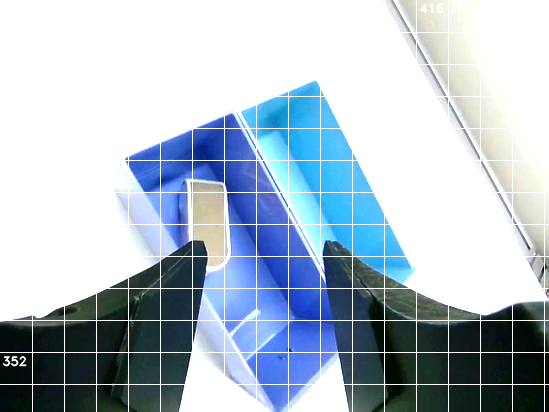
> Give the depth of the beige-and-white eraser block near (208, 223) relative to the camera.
8.6 inches
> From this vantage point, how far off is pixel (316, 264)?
8.6 inches
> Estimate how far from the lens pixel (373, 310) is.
2.9 inches
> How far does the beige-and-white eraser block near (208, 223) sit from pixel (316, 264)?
3.0 inches
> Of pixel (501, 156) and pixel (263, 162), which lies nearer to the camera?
Pixel (263, 162)
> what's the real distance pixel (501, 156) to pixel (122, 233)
20.3 inches
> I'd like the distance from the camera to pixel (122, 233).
9.0 inches
